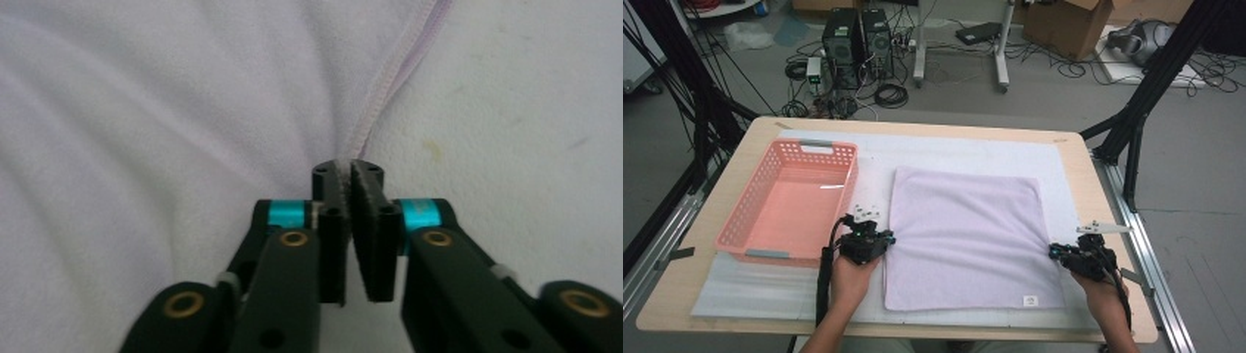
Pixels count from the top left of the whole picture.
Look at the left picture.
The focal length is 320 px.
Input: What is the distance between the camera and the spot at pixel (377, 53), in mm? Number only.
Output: 154
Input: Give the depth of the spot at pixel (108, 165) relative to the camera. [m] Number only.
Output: 0.142
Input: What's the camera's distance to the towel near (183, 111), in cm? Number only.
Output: 15.2
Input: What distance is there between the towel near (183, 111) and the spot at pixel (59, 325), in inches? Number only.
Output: 3.9
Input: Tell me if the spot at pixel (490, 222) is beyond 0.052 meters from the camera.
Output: Yes.
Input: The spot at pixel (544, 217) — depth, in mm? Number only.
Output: 113
